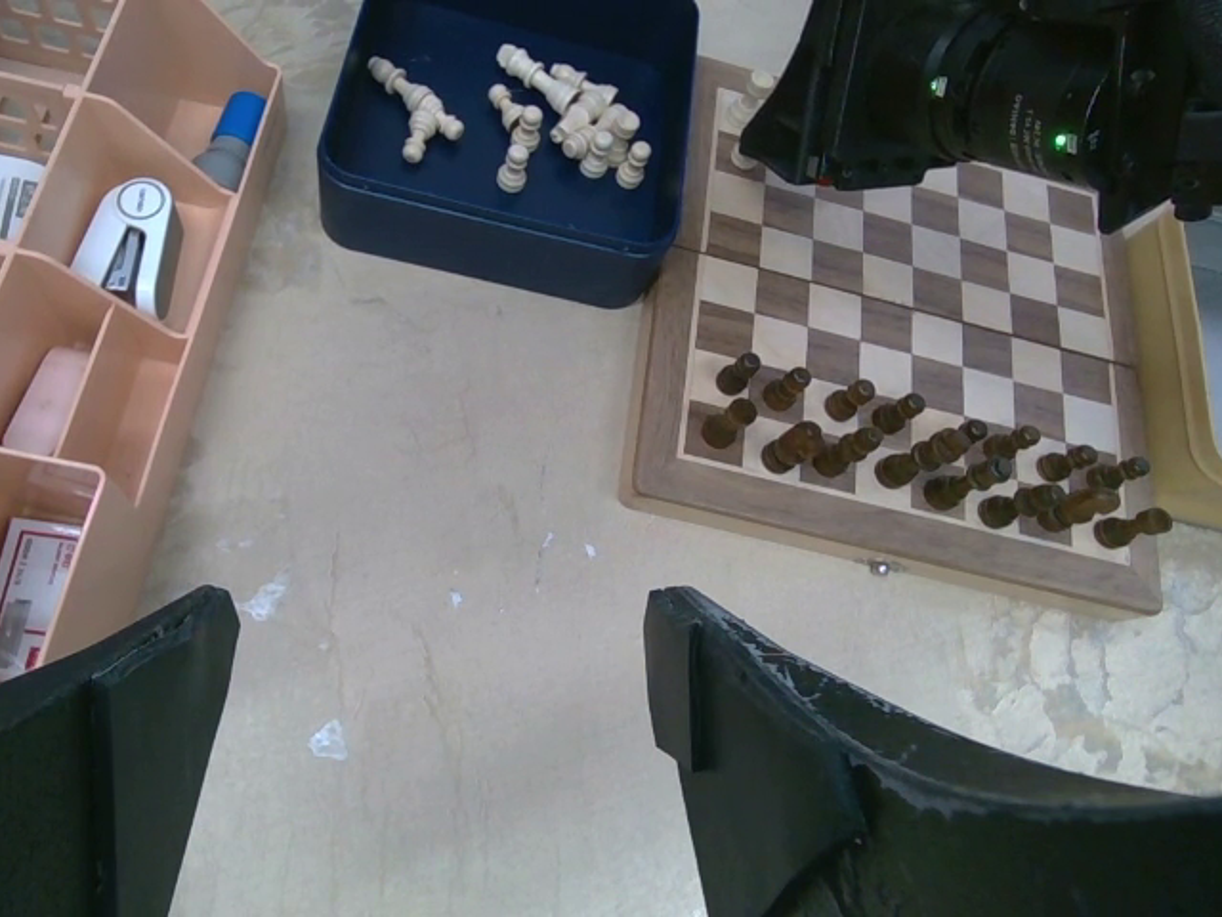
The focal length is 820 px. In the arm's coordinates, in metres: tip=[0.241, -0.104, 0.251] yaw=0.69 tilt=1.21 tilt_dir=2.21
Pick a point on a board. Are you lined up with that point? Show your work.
Board: at (938, 287)
Where the gripper would land if lowered straight down: (394, 718)
Gap right in the picture ≈ 0.296 m
Gap up in the picture ≈ 0.236 m
Picture right, in the arm's axes = (cos(yaw), sin(yaw)) = (cos(0.69), sin(0.69)) = (0.771, 0.637)
Picture up, in the arm's axes = (-sin(yaw), cos(yaw)) = (-0.637, 0.771)
Move = gap right × picture right + gap up × picture up = 0.296 × (0.771, 0.637) + 0.236 × (-0.637, 0.771) = (0.078, 0.371) m
Goal = tip + move = (0.241, -0.104) + (0.078, 0.371) = (0.319, 0.267) m
Length of the move = √(0.078² + 0.371²) = 0.379 m
Lined up (within 0.02 m)? 0.379 ≥ 0.02, so no
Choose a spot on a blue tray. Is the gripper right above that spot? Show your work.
Blue tray: at (568, 239)
Where the gripper would land if lowered straight down: (394, 718)
Gap right in the picture ≈ 0.073 m
Gap up in the picture ≈ 0.221 m
Picture right, in the arm's axes = (cos(yaw), sin(yaw)) = (cos(0.69), sin(0.69)) = (0.771, 0.637)
Picture up, in the arm's axes = (-sin(yaw), cos(yaw)) = (-0.637, 0.771)
Move = gap right × picture right + gap up × picture up = 0.073 × (0.771, 0.637) + 0.221 × (-0.637, 0.771) = (-0.084, 0.217) m
Goal = tip + move = (0.241, -0.104) + (-0.084, 0.217) = (0.157, 0.113) m
Length of the move = √((-0.084)² + 0.217²) = 0.233 m
Lined up (within 0.02 m)? 0.233 ≥ 0.02, so no
